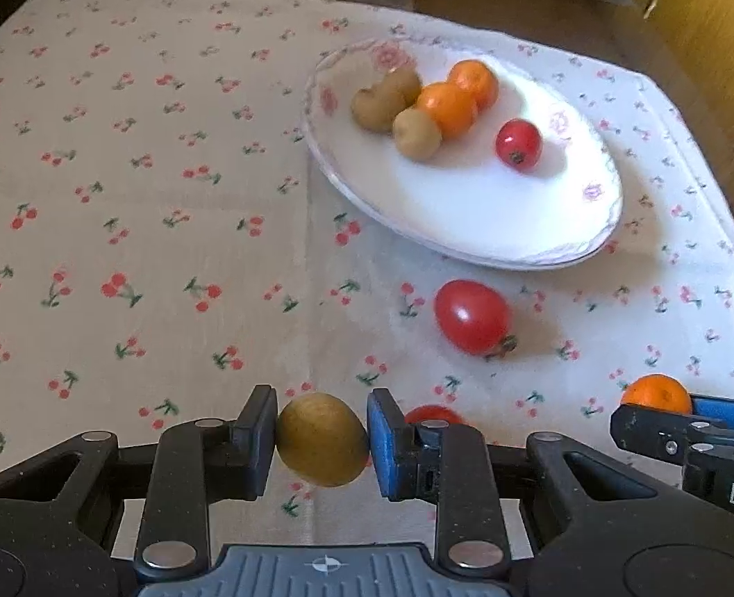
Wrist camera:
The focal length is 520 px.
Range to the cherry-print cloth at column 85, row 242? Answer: 0.214 meters
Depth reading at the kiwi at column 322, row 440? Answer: 0.140 meters
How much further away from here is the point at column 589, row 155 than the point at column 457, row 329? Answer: 0.073 meters
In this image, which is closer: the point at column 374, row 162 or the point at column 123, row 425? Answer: The point at column 123, row 425
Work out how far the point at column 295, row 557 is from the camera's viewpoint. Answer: 0.062 meters
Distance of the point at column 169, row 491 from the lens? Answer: 0.076 meters
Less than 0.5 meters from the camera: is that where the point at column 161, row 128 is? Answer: Yes
